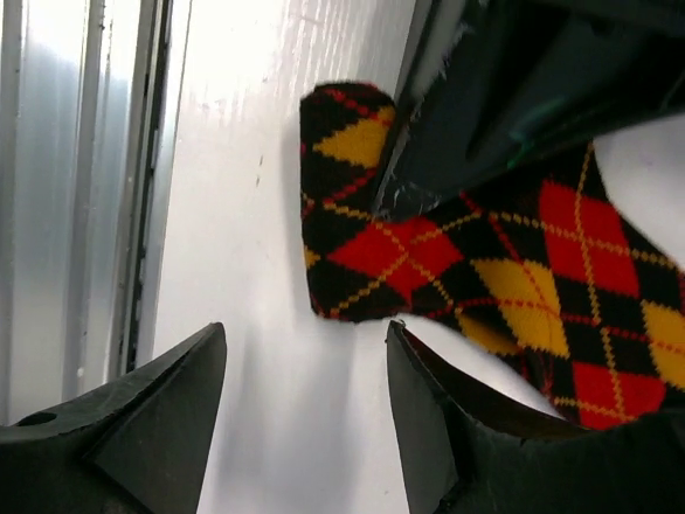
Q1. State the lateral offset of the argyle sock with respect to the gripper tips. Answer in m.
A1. 0.084 to the right

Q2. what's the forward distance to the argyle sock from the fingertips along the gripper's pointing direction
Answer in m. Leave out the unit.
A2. 0.034

